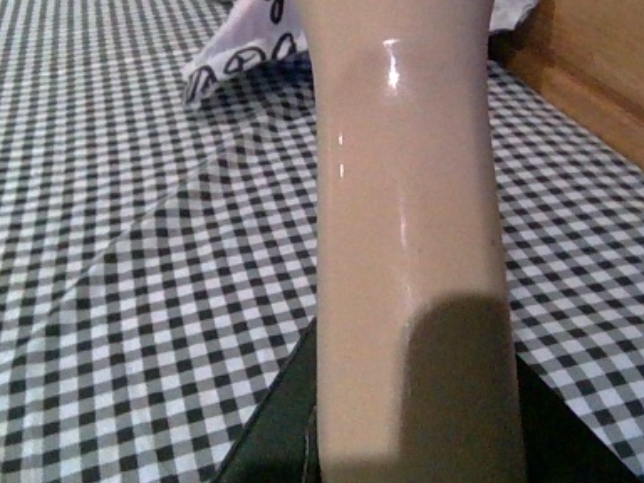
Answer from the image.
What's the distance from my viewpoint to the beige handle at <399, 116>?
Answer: about 8.1cm
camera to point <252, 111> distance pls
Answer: about 73.1cm
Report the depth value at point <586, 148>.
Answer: about 66.1cm
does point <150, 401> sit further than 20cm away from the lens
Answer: yes
